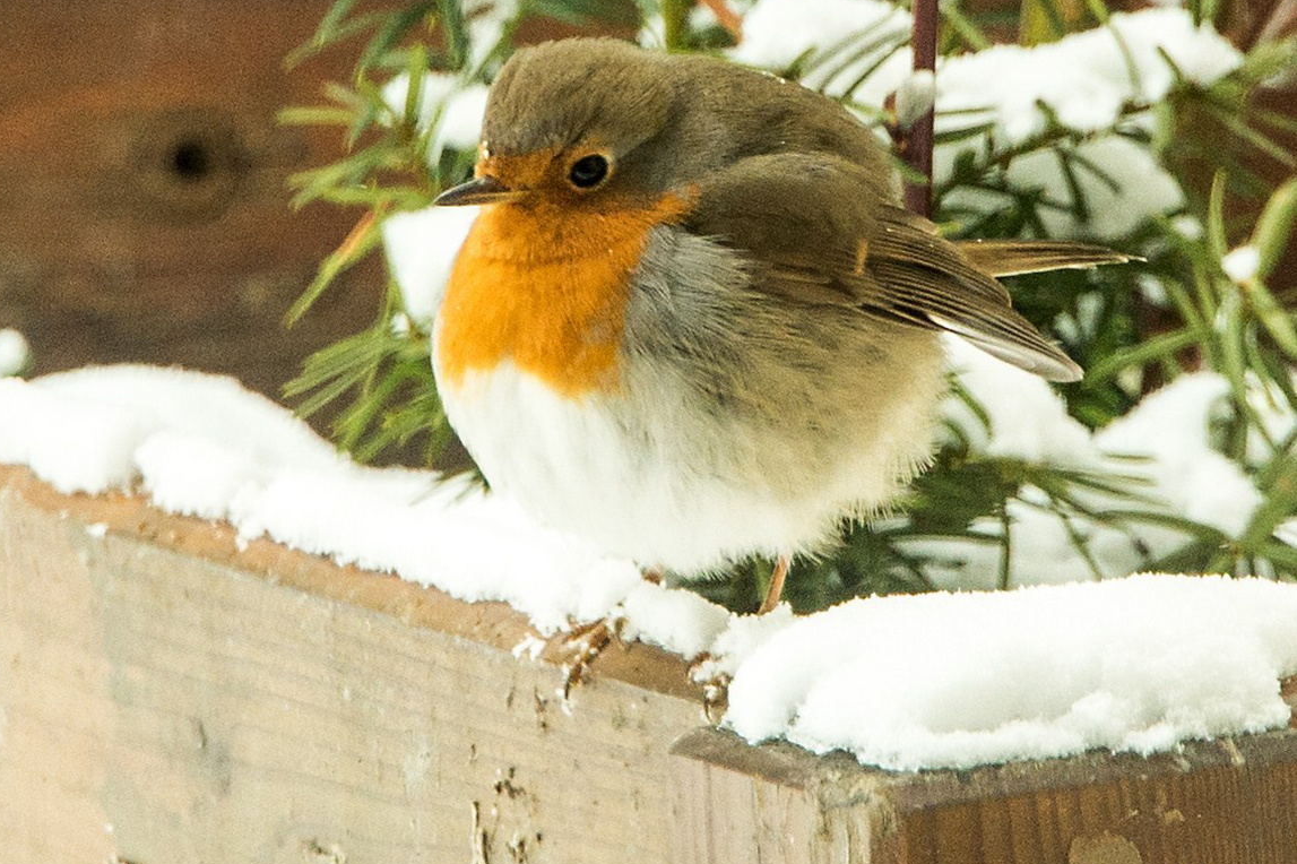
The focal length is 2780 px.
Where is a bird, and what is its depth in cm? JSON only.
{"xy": [701, 308], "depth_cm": 46.1}
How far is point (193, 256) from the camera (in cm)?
68.6
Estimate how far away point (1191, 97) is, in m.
0.517
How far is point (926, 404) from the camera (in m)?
0.490
